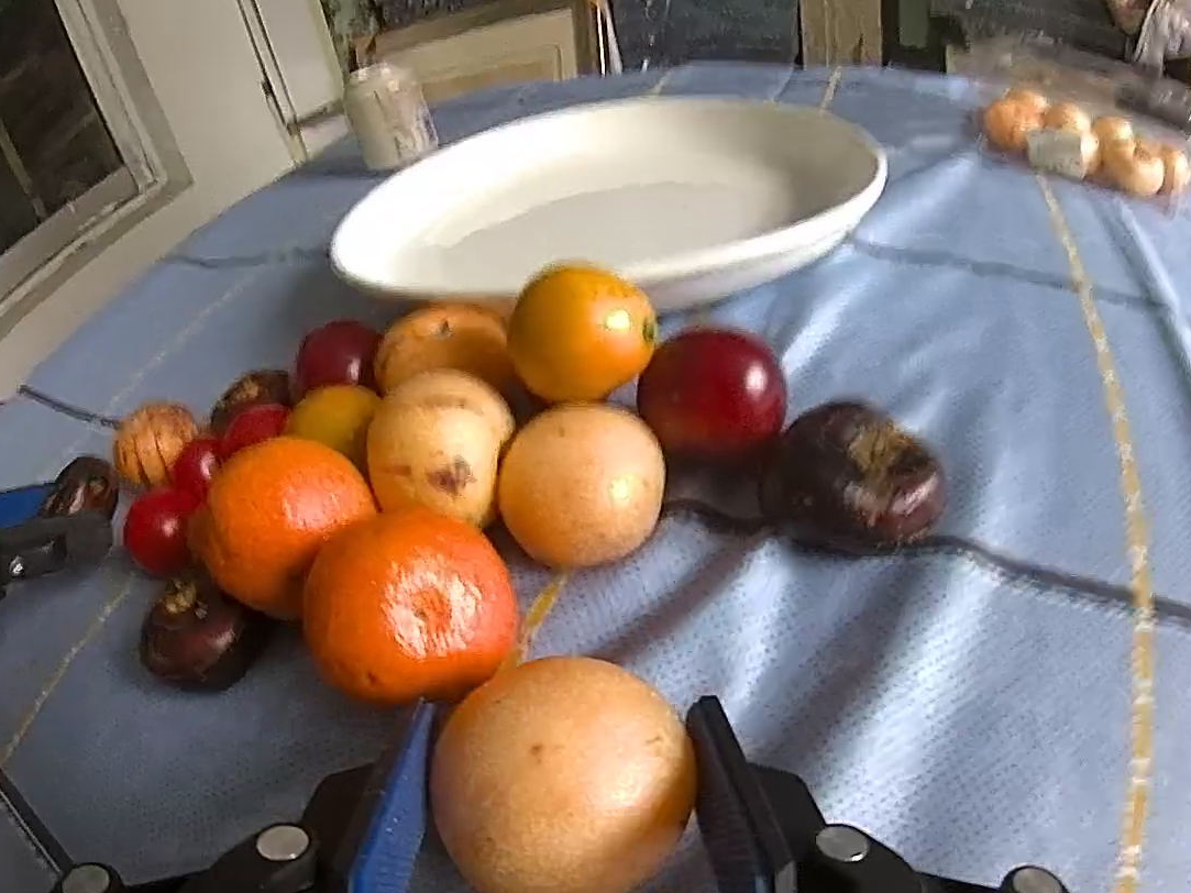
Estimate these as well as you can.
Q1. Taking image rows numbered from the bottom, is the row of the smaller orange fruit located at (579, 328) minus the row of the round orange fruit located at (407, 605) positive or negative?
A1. Positive.

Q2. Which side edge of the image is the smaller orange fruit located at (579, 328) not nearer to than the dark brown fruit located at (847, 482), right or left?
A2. Right.

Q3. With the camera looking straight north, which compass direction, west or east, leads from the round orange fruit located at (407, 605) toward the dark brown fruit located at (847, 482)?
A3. East.

